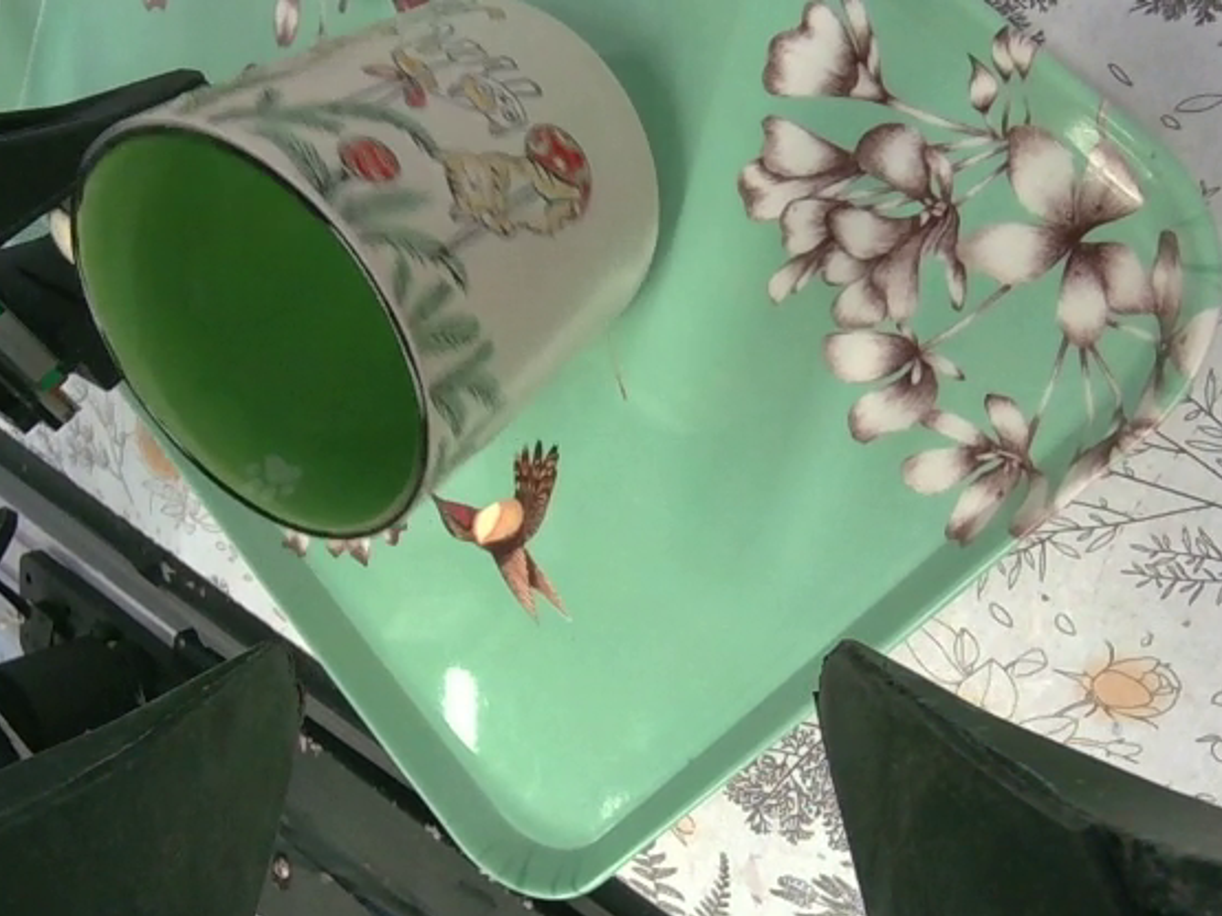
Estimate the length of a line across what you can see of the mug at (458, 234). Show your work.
Real span ≈ 14.3 cm
Endpoints: (127, 382), (649, 150)
Apparent span = √((649 - 127)² + (382 - 150)²) = 571 px
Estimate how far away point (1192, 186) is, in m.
0.196
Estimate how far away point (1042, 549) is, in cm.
24.4
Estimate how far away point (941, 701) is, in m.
0.111
